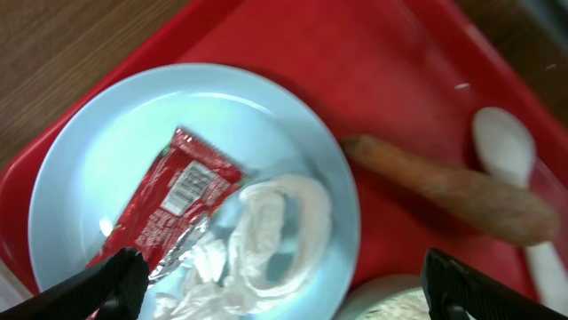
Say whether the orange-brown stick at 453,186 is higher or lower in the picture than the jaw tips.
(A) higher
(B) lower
A
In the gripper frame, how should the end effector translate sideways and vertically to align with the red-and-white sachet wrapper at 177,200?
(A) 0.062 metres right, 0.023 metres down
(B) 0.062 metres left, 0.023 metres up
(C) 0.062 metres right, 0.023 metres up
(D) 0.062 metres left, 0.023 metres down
D
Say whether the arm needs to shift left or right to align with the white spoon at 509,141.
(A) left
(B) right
B
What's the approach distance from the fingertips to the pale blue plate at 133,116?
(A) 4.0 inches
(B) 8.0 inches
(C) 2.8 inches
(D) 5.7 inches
A
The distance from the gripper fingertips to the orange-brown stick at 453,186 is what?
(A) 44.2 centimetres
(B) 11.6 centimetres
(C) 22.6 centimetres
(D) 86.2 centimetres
B
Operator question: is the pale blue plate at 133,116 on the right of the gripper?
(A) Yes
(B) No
B
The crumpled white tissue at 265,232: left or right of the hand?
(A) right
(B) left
B
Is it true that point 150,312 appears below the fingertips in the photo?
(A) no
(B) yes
B
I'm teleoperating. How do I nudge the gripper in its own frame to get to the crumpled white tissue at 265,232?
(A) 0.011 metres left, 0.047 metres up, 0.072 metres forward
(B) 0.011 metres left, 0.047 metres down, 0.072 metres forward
B
